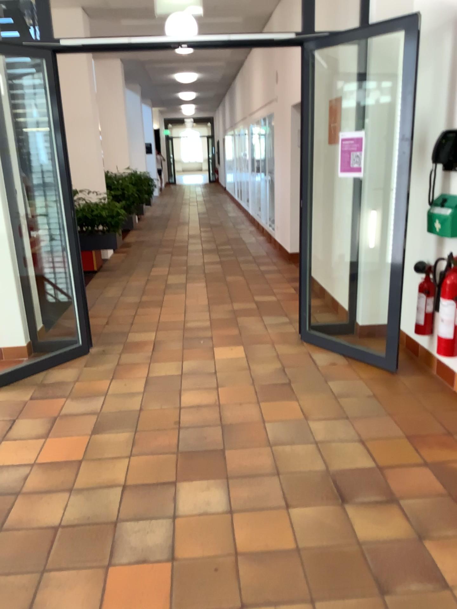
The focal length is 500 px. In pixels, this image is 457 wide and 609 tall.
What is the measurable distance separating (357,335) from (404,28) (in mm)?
2334

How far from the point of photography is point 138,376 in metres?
3.73

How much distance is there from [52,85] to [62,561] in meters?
3.03

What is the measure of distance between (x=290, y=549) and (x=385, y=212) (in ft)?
8.91

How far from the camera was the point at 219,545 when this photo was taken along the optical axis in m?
2.09

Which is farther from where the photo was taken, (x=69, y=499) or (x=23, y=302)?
(x=23, y=302)

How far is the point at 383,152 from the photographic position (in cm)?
386

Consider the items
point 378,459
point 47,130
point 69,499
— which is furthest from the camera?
point 47,130

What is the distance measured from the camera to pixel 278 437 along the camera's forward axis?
9.39 feet

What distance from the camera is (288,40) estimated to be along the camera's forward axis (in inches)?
143

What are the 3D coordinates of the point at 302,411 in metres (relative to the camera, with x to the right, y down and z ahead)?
(0.47, 0.72, 3.14)

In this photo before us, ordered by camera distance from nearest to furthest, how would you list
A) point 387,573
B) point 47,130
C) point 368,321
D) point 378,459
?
point 387,573
point 378,459
point 47,130
point 368,321

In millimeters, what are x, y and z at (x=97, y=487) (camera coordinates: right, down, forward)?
(-642, 939, 2473)

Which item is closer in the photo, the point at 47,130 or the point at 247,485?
the point at 247,485

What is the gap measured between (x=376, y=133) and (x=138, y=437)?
9.39 ft

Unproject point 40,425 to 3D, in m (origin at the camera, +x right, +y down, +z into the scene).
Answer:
(-1.15, 0.79, 3.07)

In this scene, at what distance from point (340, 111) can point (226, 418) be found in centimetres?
276

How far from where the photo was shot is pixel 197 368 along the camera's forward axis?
12.5 feet

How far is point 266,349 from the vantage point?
416 cm

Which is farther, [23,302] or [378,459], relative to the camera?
[23,302]

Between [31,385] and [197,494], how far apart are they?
1805 millimetres

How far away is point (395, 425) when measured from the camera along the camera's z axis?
9.65ft

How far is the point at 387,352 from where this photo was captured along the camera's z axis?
3660mm
